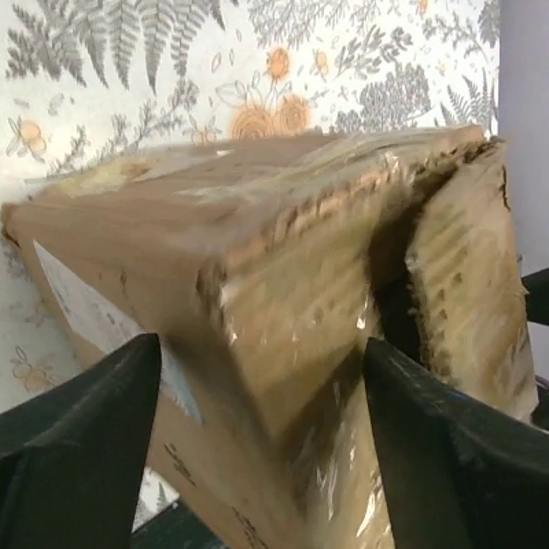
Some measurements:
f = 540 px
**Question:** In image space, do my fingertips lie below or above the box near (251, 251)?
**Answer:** below

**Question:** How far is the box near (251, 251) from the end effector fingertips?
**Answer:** 4.8cm

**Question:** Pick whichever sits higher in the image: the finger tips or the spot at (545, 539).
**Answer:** the finger tips

